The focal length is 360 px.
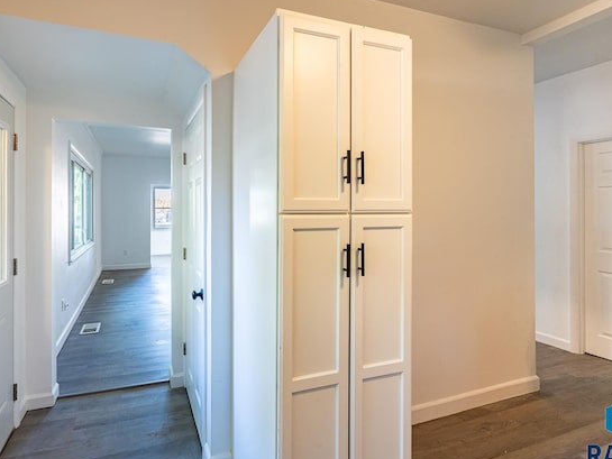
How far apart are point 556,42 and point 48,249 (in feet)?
14.0

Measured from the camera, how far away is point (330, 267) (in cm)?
142

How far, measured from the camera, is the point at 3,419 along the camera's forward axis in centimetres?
214

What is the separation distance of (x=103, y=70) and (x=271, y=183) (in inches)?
61.8

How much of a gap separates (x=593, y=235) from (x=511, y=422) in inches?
88.8

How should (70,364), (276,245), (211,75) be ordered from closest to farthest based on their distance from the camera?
(276,245) < (211,75) < (70,364)

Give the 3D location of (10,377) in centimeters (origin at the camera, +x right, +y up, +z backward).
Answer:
(-190, -95, -226)

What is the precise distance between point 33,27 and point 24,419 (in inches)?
97.4

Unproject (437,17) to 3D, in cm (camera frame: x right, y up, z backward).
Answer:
(90, 146, -252)

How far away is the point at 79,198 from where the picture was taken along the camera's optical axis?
207 inches

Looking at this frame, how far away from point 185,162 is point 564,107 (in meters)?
3.77

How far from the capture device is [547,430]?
2408 millimetres

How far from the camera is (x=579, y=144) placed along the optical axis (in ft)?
12.1

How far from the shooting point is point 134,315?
15.8ft

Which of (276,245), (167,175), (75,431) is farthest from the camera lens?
(167,175)

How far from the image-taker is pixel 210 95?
1.94 meters

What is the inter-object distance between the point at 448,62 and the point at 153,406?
330cm

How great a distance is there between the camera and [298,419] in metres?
1.37

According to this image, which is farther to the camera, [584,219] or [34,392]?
[584,219]

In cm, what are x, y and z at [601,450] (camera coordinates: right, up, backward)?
(173, -130, -219)

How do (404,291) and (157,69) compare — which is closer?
(404,291)

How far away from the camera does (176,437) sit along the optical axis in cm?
233
